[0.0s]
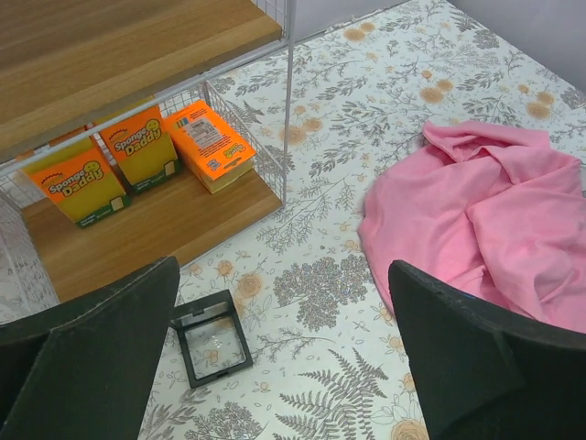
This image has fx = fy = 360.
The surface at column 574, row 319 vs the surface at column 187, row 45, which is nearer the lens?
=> The surface at column 187, row 45
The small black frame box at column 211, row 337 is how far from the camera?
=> About 408 millimetres
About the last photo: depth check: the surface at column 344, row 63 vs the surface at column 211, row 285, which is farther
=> The surface at column 344, row 63
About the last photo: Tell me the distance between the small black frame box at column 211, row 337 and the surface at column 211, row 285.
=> About 62 millimetres
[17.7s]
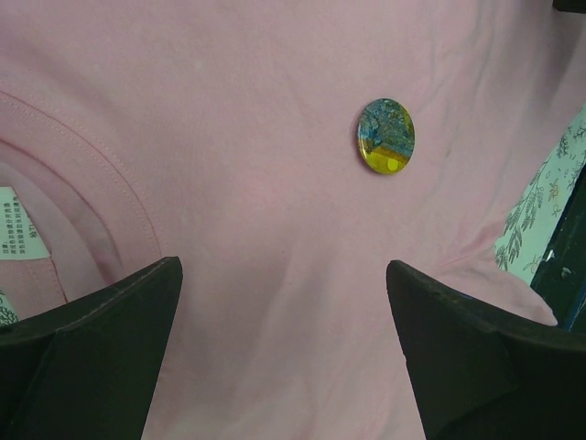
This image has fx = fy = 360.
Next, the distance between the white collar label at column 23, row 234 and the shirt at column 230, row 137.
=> About 100 millimetres
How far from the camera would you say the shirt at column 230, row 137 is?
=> About 178 millimetres
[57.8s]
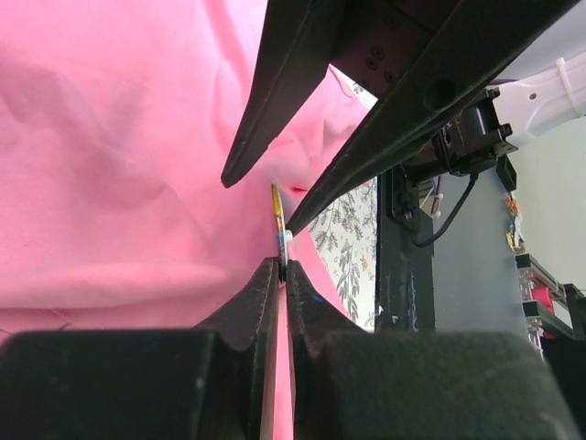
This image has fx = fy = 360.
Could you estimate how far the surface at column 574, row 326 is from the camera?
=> About 873 millimetres
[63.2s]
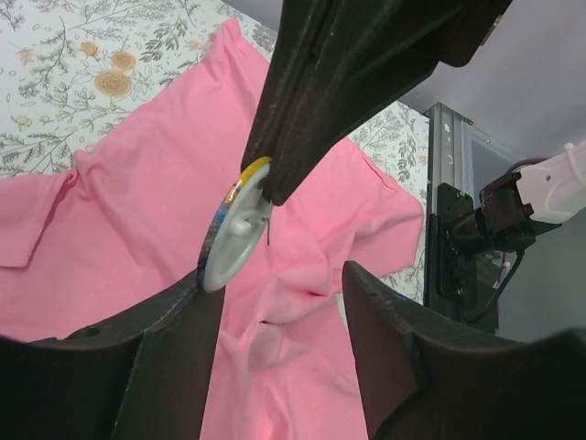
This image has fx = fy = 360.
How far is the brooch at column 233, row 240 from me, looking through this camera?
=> About 97 millimetres
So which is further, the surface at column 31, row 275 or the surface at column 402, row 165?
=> The surface at column 402, row 165
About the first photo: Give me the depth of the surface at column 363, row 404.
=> About 378 millimetres
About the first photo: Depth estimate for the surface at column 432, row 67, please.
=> About 653 millimetres
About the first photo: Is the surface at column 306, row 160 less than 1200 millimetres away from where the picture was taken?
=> Yep
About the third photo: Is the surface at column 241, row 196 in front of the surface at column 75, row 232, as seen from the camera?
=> Nope
